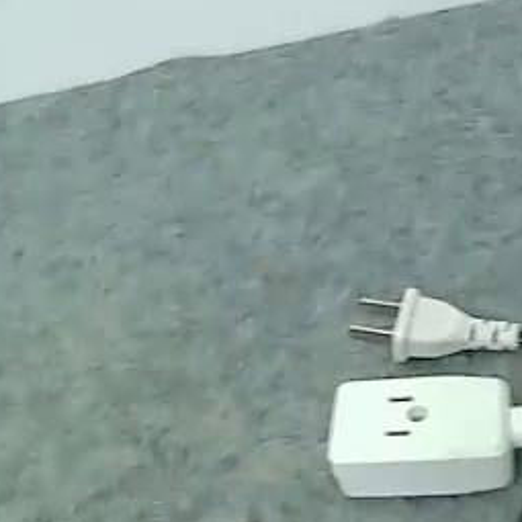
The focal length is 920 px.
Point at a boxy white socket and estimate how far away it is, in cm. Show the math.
Position in the image: (418, 437)
Edges: (430, 376), (436, 495)
Span in pixels = sqrt((436 - 430)^2 + (495 - 376)^2) = 119 px
Actual span ≈ 3.4 cm
Depth = focal length * actual span / span in pixels = 920 * 3.4 / 119 = 26.3 cm
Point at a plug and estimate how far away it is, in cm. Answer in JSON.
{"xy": [418, 320], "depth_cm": 29.8}
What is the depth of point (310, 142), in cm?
39.2
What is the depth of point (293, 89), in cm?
42.3
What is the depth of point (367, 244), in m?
0.34
